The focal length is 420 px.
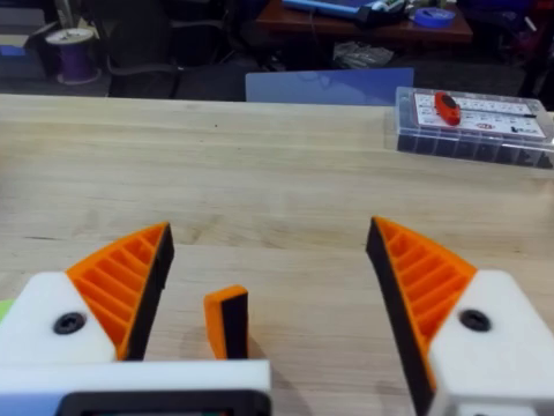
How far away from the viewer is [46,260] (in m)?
0.386

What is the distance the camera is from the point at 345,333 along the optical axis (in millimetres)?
338

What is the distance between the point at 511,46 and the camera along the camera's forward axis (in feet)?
10.059

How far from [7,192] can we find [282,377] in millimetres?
368

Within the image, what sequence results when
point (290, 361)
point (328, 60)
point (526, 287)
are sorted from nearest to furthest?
point (290, 361)
point (526, 287)
point (328, 60)

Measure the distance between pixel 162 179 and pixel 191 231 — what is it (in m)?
0.100

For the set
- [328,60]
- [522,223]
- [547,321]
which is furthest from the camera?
[328,60]

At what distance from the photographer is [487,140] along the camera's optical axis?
0.519m

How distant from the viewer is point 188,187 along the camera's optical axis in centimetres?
47.9

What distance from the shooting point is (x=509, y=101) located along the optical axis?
0.594m

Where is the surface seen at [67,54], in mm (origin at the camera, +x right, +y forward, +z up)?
(-1498, 2966, 1095)

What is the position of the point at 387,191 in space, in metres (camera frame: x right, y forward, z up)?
(0.125, 0.486, 0.019)

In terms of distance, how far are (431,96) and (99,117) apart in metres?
0.474

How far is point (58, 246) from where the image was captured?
15.75 inches

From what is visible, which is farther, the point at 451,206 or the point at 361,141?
the point at 361,141

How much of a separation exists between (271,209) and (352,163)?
0.446ft

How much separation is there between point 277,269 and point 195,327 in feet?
0.299

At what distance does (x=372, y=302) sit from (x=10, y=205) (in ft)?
1.259

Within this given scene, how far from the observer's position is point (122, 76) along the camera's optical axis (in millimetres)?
1664

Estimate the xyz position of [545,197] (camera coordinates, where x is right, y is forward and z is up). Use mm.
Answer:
(302, 485, 13)

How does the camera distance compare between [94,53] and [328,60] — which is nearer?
[328,60]

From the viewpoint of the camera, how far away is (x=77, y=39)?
2.938 meters

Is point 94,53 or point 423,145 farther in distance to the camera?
point 94,53
